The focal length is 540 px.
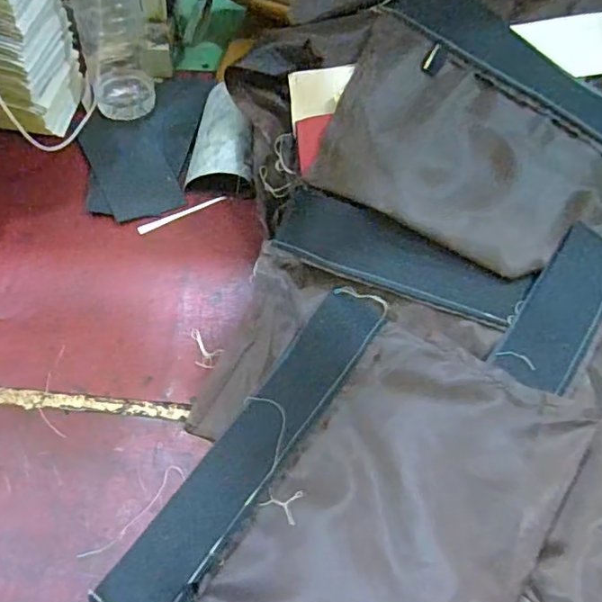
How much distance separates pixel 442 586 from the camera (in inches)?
19.48

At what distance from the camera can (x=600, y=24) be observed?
815 millimetres

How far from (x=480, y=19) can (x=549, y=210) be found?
10.34 inches

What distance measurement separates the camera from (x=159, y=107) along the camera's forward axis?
0.816 metres

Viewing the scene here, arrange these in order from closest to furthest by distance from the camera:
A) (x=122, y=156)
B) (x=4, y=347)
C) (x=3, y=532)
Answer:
(x=3, y=532)
(x=4, y=347)
(x=122, y=156)

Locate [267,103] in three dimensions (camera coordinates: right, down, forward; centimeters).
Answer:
(-4.4, -24.1, 66.4)

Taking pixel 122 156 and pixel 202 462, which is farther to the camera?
pixel 122 156

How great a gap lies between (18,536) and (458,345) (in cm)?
49.9

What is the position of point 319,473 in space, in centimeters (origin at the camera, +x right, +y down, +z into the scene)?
(1.6, 17.1, 53.4)

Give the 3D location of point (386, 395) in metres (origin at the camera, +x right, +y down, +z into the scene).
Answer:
(0.089, 0.103, 0.591)

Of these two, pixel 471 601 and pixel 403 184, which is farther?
pixel 403 184

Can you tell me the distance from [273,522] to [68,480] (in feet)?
0.679

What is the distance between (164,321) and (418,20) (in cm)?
49.5

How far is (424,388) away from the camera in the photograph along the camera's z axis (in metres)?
0.604

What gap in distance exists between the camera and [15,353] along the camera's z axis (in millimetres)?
582

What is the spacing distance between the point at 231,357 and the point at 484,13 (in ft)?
1.784

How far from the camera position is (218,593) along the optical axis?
47.5 centimetres

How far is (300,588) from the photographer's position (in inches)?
19.20

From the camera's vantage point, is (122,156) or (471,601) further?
(122,156)

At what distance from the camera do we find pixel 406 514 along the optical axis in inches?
20.57

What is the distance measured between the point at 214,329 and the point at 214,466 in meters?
0.157

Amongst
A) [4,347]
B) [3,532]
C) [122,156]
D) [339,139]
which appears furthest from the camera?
[122,156]

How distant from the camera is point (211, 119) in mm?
756
